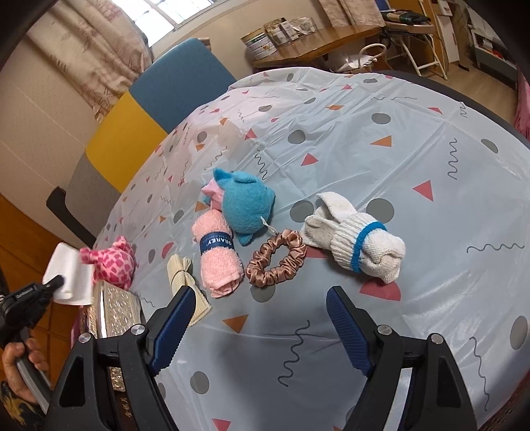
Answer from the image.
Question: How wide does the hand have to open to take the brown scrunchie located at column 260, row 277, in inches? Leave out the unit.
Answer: 2.6

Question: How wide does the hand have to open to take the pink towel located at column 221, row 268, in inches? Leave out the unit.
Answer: 1.6

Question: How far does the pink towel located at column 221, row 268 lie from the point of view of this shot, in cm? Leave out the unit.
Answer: 22.4

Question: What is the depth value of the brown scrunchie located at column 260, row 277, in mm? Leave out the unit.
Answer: 201

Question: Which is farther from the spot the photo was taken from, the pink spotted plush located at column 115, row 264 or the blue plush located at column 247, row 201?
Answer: pink spotted plush

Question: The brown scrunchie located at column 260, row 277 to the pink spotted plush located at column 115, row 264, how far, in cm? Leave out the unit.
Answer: 33.5

